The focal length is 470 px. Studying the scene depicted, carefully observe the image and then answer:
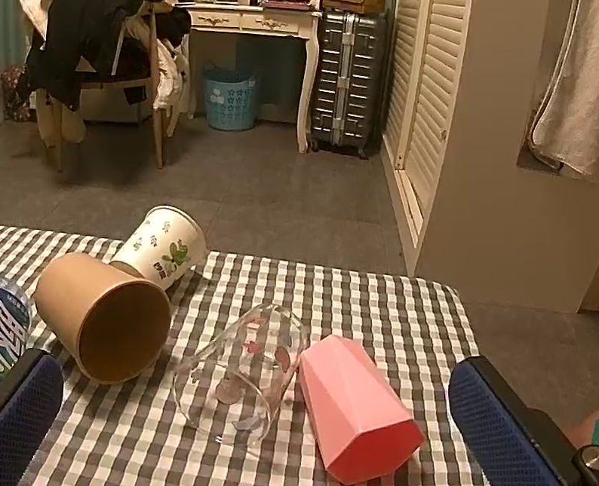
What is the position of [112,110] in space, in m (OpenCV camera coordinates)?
(-0.983, -0.699, 2.244)

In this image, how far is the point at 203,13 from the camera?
1990 mm

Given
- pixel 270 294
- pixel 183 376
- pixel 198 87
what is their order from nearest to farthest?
pixel 183 376
pixel 270 294
pixel 198 87

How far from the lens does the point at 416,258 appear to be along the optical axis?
1.323 metres

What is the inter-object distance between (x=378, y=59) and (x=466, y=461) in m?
2.057

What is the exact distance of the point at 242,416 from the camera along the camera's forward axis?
12.71 inches

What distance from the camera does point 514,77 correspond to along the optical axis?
997 millimetres

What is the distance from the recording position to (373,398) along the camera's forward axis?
276mm

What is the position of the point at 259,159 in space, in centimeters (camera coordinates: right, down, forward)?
(-18.7, -39.3, 215.7)

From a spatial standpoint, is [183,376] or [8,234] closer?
[183,376]

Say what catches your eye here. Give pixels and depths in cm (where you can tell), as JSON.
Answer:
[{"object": "brown paper cup", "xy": [108, 322], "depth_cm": 36.1}, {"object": "white printed paper cup", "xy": [162, 247], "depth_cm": 40.2}, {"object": "clear glass", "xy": [247, 375]}, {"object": "pink faceted cup", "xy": [357, 413], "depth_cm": 26.7}]

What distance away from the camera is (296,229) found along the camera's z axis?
161.5 cm

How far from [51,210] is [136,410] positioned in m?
1.463

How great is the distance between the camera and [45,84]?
1533mm

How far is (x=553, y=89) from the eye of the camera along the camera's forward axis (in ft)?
3.233

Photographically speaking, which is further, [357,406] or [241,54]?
[241,54]

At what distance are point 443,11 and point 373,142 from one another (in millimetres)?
1007

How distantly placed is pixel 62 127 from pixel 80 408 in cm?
179.5
